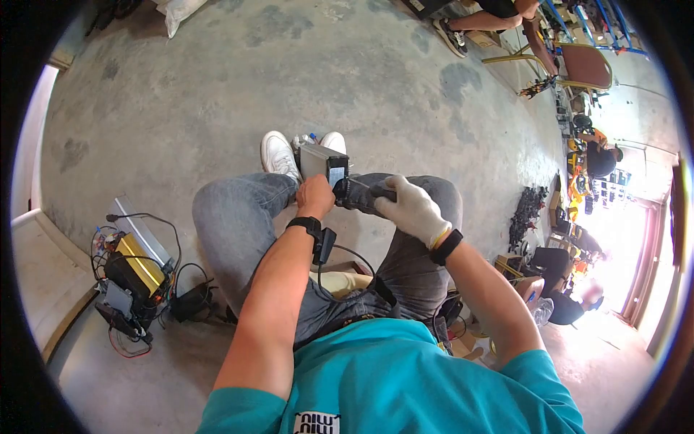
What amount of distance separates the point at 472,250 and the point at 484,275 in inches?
1.77

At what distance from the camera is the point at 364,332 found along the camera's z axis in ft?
1.034

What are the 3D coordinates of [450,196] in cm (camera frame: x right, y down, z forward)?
(22.2, -4.3, 43.8)

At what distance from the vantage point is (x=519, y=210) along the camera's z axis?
44.09 inches

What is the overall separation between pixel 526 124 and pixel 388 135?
40.56 inches

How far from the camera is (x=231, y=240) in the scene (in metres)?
0.283

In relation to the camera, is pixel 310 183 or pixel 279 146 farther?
pixel 279 146

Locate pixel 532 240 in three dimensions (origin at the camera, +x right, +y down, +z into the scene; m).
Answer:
(1.390, 0.182, 1.229)

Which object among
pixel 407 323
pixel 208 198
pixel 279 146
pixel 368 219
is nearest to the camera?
pixel 208 198

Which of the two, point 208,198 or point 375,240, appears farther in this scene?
point 375,240

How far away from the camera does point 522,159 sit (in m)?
1.065

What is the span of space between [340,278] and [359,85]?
66.5cm

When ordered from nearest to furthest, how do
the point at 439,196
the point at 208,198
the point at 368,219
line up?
the point at 208,198 → the point at 439,196 → the point at 368,219

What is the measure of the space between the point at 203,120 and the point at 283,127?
29.0 centimetres

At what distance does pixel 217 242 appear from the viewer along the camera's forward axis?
275 millimetres

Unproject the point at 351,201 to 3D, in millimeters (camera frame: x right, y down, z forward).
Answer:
(14, -43, 632)

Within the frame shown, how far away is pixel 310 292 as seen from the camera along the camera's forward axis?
388mm

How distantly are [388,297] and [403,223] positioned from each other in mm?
165

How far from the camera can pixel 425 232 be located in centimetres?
34.3

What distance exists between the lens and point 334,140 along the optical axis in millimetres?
706

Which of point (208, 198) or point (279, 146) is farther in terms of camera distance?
point (279, 146)

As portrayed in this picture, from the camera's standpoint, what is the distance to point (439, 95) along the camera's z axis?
811 mm

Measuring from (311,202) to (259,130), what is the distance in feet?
1.424
